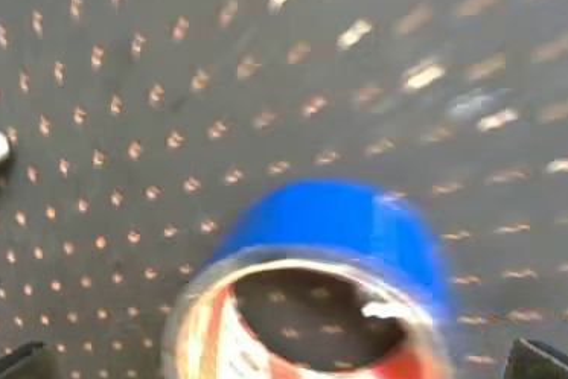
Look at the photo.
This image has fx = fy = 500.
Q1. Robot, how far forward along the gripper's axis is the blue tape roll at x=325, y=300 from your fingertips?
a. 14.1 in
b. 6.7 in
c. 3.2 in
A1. c. 3.2 in

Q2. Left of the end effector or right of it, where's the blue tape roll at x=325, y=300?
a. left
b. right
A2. b. right

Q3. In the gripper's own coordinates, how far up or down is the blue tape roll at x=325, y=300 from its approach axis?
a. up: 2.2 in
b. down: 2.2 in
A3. b. down: 2.2 in

